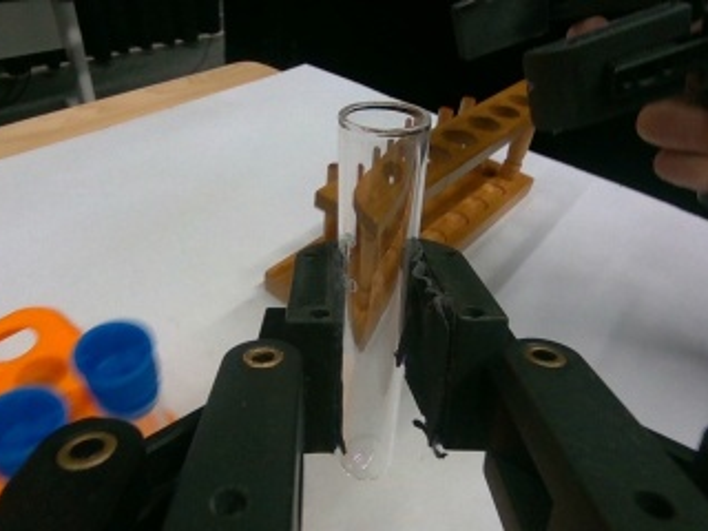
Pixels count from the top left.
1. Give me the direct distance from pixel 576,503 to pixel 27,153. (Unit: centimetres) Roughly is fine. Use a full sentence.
Pixel 576,503 and pixel 27,153 are 44 cm apart.
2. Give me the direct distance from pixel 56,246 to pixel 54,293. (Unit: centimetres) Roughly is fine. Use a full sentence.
Pixel 56,246 and pixel 54,293 are 4 cm apart.
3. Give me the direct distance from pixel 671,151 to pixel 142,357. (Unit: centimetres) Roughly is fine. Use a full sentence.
Pixel 671,151 and pixel 142,357 are 22 cm apart.
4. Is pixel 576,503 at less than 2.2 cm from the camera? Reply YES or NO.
NO.
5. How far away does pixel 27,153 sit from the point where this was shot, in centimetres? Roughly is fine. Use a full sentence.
The camera is separated from pixel 27,153 by 37 cm.
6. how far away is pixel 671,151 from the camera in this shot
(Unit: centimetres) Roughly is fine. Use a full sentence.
Measured from the camera, pixel 671,151 is 21 cm away.
